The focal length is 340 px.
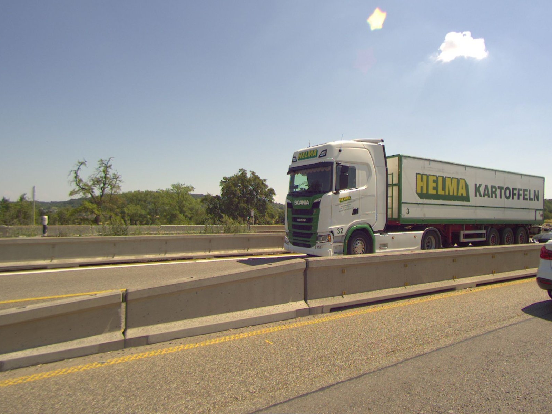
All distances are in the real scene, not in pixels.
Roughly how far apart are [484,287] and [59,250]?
34.8 ft

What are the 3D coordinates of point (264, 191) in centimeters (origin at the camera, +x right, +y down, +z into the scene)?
(-217, -279, 6265)

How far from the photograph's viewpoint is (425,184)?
12523 mm

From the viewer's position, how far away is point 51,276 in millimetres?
8379

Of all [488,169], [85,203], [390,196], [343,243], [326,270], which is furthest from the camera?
[85,203]

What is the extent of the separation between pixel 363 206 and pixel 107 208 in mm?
43387

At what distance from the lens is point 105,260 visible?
395 inches

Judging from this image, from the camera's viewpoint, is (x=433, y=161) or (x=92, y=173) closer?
(x=433, y=161)

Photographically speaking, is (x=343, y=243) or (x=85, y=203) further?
(x=85, y=203)

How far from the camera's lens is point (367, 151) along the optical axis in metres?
11.0

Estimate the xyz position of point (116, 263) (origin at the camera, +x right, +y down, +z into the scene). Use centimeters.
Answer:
(-479, 164, 1037)

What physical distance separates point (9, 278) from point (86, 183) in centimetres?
3949

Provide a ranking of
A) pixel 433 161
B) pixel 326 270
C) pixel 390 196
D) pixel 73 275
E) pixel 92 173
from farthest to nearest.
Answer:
pixel 92 173 → pixel 433 161 → pixel 390 196 → pixel 73 275 → pixel 326 270

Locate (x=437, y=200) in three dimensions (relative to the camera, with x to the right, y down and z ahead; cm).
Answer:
(622, -24, 1289)

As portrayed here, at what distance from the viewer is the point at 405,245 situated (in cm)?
1192

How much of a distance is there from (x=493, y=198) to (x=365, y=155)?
8052 mm

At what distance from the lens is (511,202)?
623 inches

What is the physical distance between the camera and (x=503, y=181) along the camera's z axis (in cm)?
1545

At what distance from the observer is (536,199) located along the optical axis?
1723 centimetres

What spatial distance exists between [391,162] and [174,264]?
7.82 m

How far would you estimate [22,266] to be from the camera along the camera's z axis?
353 inches

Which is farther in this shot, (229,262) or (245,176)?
(245,176)

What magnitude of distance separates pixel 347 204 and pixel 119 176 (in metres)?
42.6
